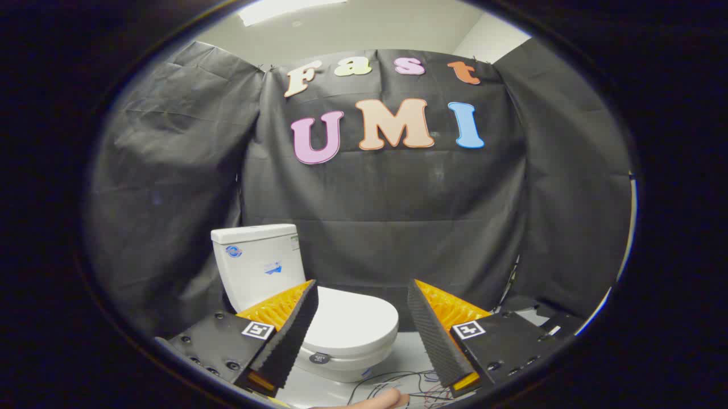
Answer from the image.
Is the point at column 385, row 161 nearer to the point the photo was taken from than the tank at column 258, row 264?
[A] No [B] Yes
A

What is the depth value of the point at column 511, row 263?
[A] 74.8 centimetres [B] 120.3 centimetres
A

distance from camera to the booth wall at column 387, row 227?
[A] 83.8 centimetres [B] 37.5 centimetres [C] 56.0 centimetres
A

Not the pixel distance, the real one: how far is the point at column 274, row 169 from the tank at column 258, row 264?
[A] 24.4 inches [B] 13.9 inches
A

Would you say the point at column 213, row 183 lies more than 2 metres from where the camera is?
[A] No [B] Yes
A

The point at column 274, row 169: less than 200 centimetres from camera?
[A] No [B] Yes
B

